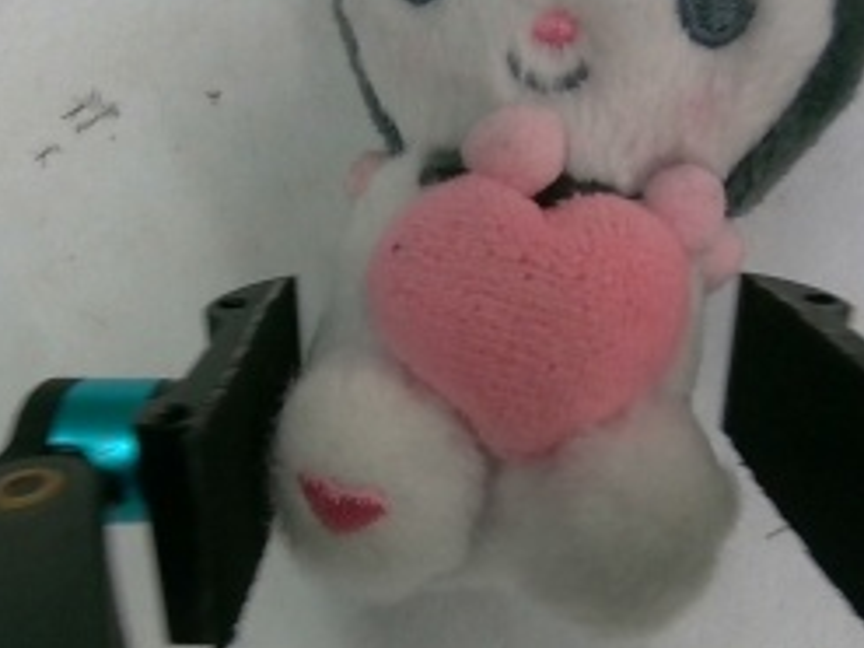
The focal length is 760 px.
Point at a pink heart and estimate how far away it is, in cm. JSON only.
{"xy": [526, 295], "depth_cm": 6.5}
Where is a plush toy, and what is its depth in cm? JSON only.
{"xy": [610, 33], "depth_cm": 7.2}
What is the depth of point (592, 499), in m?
0.067
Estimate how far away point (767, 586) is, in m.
0.116
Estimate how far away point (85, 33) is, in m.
0.126
